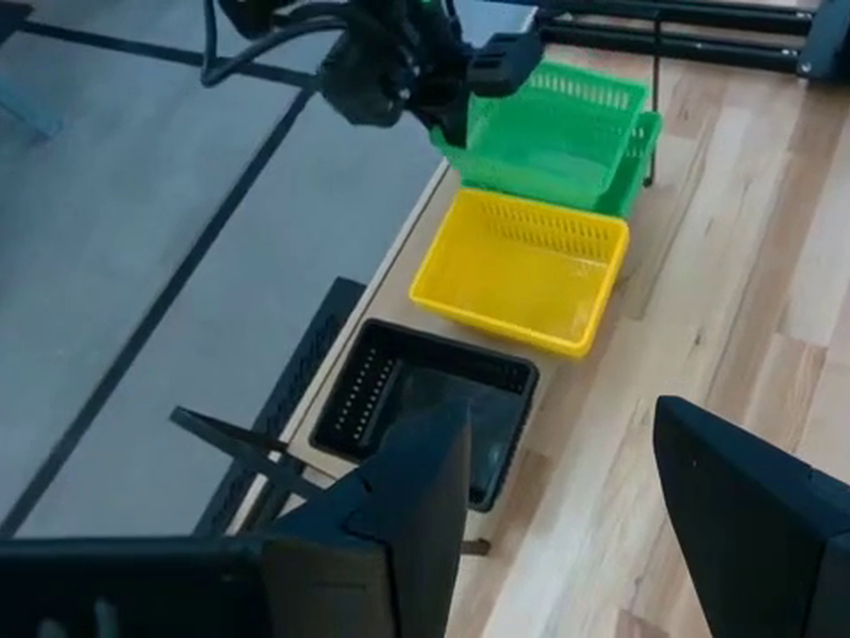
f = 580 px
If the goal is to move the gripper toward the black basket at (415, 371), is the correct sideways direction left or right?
left
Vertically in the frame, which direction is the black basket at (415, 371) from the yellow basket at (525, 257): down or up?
down
